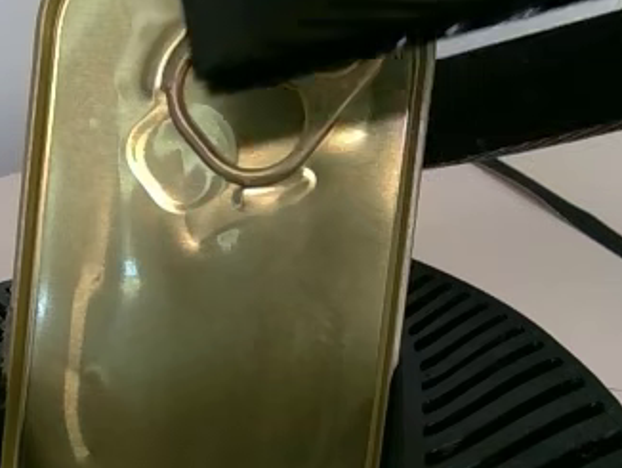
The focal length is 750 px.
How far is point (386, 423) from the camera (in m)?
0.098
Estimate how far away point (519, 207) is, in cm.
52.6
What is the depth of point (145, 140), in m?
0.099
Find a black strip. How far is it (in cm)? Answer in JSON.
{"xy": [586, 224], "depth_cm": 51.7}
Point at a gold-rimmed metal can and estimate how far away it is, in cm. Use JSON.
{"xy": [205, 321], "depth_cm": 9.9}
